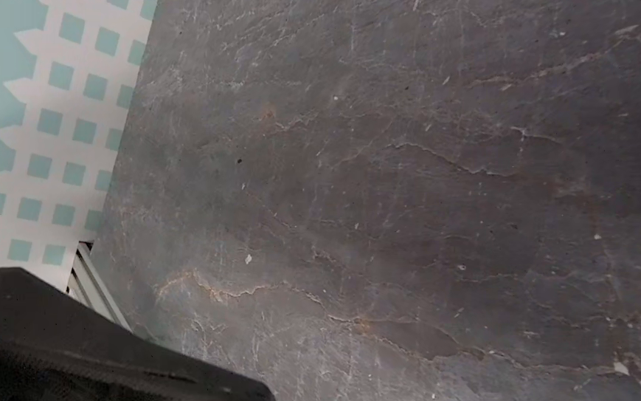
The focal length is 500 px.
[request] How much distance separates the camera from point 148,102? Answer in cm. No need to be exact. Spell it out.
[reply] Fifty-eight centimetres
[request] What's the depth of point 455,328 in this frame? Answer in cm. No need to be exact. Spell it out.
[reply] Twenty-seven centimetres
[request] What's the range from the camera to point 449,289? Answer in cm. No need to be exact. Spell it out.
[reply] Twenty-eight centimetres
